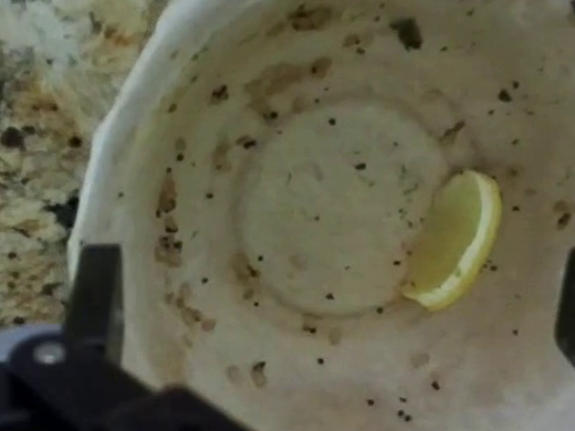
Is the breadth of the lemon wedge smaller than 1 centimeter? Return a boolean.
false
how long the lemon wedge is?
approx. 5.3 centimeters
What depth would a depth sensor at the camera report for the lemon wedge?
approx. 29.8 centimeters
